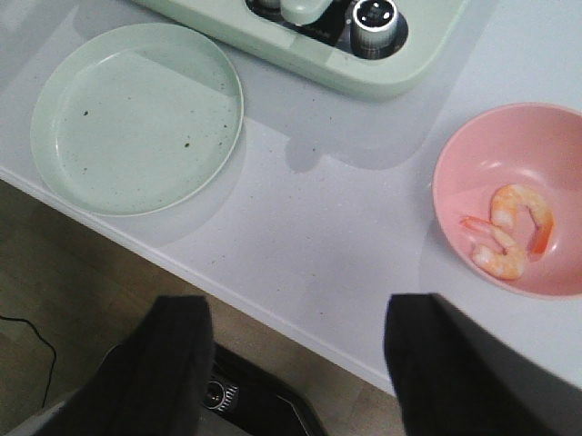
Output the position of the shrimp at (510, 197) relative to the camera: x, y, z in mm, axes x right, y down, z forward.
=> [166, -7, 337]
